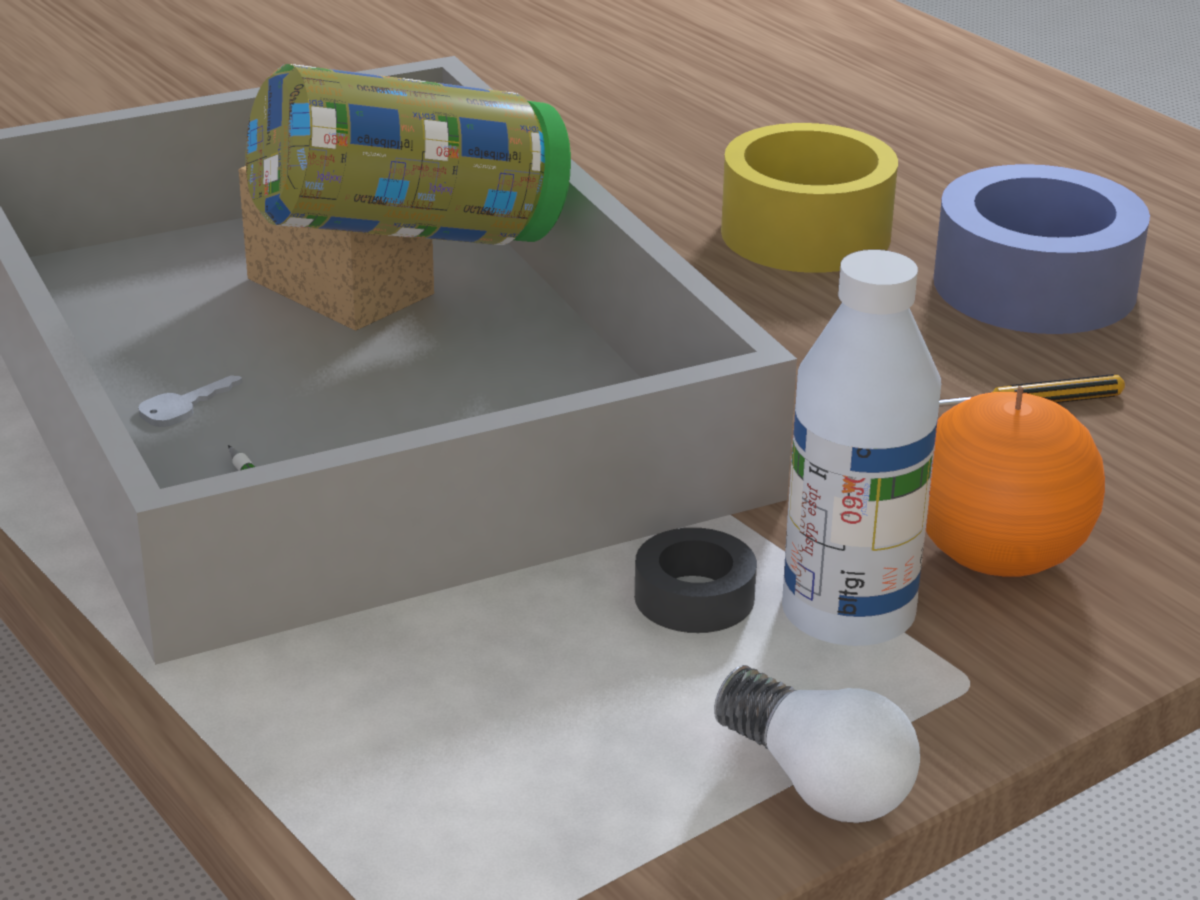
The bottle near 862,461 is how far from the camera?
85.8cm
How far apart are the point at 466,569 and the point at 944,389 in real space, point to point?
29.1cm
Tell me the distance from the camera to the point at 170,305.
115.0cm
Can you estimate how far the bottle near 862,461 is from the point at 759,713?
11.3cm
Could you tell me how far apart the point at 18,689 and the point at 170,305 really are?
97.8cm
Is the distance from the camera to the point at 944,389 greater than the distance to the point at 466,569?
yes
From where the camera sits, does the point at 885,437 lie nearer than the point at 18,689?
yes
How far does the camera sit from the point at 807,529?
88.7cm
